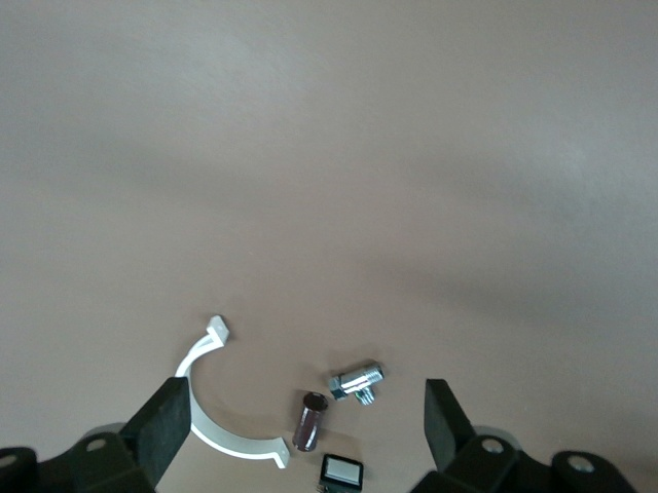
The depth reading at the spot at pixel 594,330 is 39.8 cm.
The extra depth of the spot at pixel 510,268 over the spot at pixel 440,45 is 5.3 cm.
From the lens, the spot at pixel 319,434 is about 47.3 cm away.
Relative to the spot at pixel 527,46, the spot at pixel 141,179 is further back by 6.9 cm.
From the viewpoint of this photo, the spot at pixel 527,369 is 41.9 cm away.
